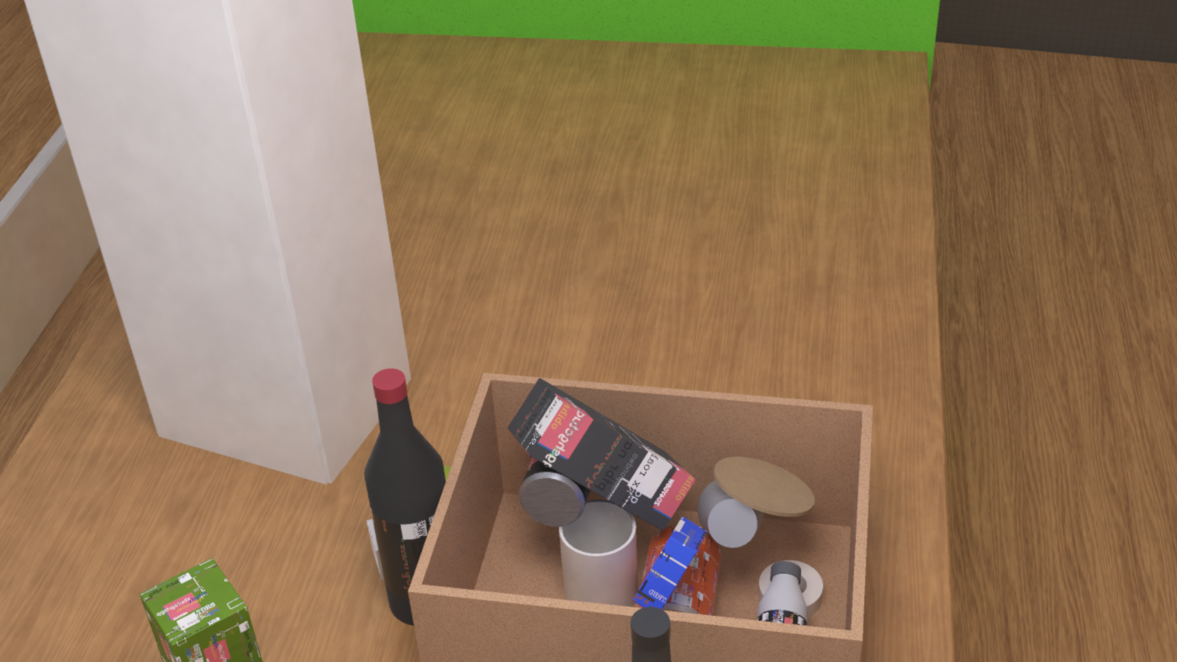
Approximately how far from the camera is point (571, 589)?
1509mm

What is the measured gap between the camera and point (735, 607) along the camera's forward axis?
1.527 metres

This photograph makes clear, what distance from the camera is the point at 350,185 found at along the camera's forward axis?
1588 millimetres

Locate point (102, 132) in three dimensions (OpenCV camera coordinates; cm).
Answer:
(-47.8, -19.6, 148.1)

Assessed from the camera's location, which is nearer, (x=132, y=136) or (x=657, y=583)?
(x=657, y=583)

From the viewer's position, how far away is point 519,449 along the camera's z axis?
1.619m

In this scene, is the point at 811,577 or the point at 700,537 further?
the point at 811,577

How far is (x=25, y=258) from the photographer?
2.878 metres

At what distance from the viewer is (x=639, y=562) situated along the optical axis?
1579 millimetres

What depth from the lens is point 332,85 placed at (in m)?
1.509

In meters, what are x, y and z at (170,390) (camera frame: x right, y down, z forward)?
(-0.473, 0.067, 1.701)

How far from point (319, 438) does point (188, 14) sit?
20.13 inches

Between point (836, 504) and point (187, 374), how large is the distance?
72.4cm

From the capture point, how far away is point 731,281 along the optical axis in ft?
6.396

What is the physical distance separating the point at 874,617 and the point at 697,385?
0.393 metres

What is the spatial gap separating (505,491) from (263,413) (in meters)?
0.280

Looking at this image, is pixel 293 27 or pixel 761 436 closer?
pixel 293 27

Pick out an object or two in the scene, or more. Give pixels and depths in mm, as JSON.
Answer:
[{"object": "coaster", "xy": [763, 486], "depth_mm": 1474}, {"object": "bottle", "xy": [401, 489], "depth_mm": 1409}]
